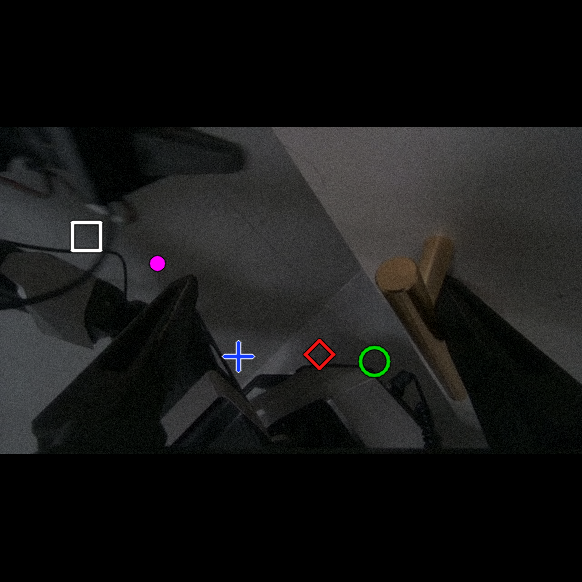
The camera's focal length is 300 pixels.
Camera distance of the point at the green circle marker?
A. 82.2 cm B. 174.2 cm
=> A
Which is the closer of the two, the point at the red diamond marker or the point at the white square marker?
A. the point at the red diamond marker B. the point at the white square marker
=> B
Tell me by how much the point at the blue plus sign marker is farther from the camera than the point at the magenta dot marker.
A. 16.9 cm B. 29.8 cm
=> B
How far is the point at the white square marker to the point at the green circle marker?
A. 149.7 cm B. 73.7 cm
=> B
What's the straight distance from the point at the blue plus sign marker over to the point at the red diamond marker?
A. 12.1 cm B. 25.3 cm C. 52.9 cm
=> B
